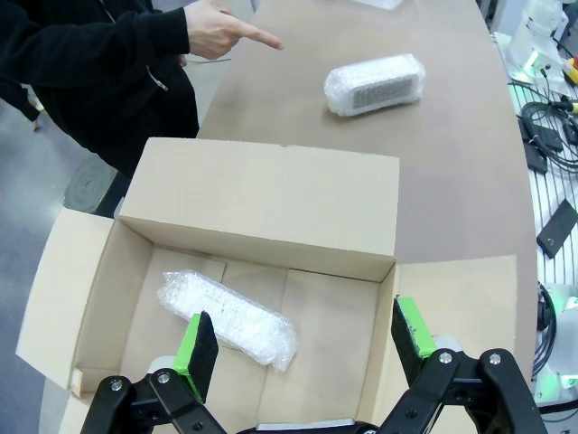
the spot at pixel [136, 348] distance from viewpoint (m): 0.421
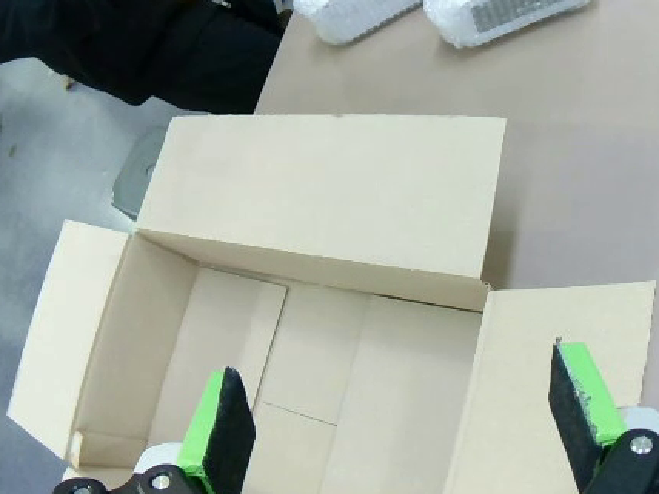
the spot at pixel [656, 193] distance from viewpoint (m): 0.414
